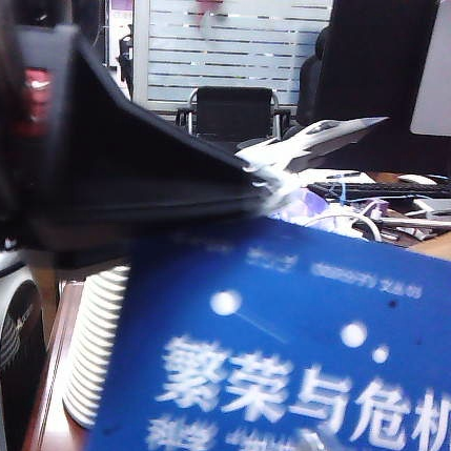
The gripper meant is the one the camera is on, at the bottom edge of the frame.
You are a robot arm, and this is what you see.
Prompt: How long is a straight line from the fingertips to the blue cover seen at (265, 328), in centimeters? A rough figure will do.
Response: 7 centimeters

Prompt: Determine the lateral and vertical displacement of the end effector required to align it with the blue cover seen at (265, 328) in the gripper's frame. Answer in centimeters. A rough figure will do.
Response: right 4 centimeters, then down 2 centimeters

